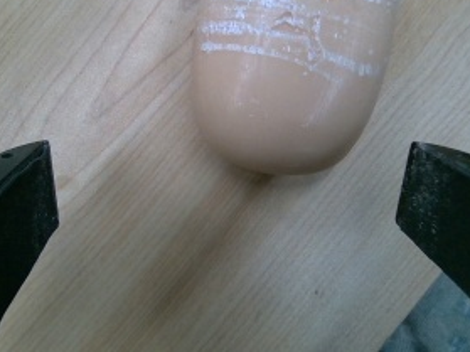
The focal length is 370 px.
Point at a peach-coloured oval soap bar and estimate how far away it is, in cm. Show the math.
Position in the image: (297, 26)
Edges: (194, 60), (386, 60)
Size in pixels = 386 - 194 = 192 px
Actual size ≈ 5.4 cm
Distance = focal length * actual size / size in pixels = 370 * 5.4 / 192 = 10.4 cm
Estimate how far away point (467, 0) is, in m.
0.126
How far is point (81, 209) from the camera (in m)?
0.129
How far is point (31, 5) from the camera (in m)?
0.126
